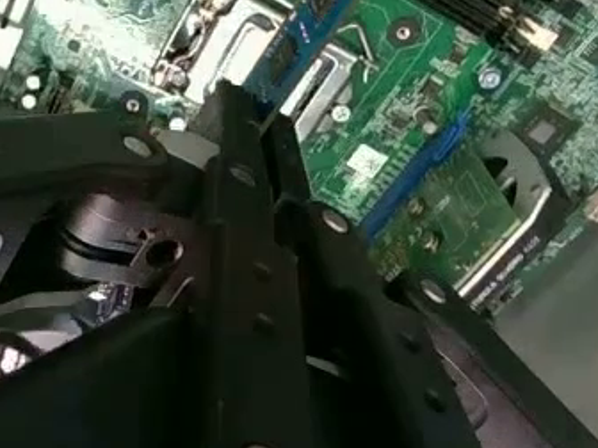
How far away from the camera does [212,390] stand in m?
0.073

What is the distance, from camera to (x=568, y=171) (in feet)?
0.993

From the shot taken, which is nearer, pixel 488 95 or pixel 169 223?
pixel 169 223

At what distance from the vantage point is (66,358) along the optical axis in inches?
2.97

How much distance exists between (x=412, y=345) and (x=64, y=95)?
0.675ft

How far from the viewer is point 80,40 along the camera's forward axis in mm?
252

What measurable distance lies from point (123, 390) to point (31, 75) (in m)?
0.214

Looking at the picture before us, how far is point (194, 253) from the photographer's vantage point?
0.104 metres

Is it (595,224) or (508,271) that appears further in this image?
(595,224)

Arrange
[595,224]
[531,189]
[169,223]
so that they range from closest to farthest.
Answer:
[169,223] < [531,189] < [595,224]

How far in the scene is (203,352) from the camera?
0.079 metres

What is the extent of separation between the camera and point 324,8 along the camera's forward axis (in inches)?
6.16

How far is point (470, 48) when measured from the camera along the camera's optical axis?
26.9 centimetres

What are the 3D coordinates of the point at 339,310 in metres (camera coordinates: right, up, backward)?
(0.006, -0.013, -0.108)

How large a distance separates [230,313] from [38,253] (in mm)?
38

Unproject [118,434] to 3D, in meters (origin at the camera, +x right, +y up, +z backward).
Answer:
(-0.018, -0.021, -0.070)

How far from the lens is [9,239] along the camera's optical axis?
9.6 cm

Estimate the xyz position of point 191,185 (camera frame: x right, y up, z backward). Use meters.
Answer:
(-0.019, 0.007, -0.122)

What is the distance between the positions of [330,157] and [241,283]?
201mm

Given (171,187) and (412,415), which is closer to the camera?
(412,415)

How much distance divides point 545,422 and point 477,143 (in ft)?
0.558

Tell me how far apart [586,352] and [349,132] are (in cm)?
12.8

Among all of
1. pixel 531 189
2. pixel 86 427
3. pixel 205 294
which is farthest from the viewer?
pixel 531 189
